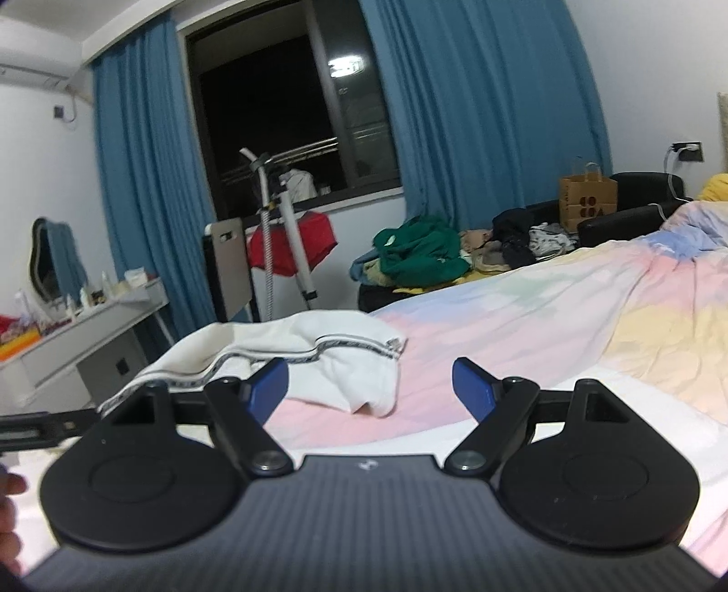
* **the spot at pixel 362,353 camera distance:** 2 feet
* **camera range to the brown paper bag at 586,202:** 5 feet
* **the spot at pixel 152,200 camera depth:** 6 feet
